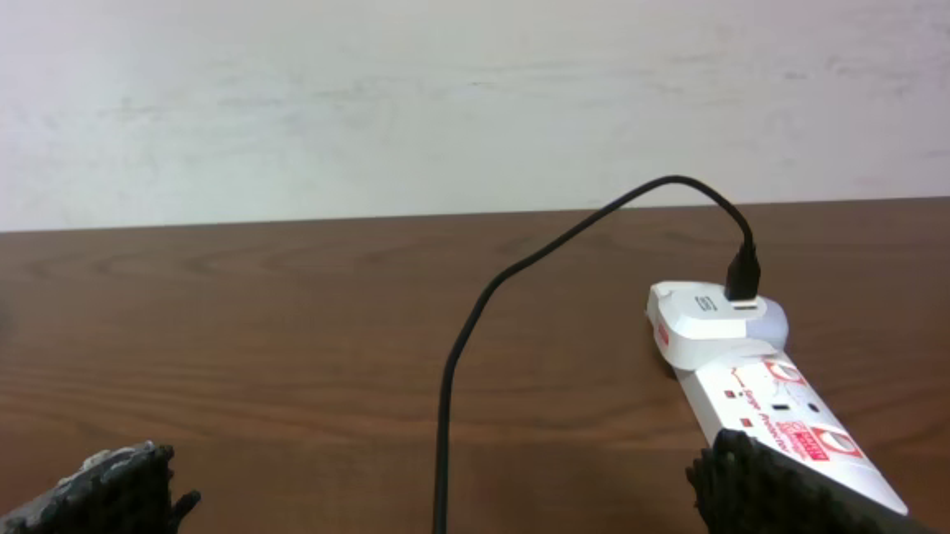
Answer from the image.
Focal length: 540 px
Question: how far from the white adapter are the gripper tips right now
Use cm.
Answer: The white adapter sits 27.7 centimetres from the gripper's fingertips.

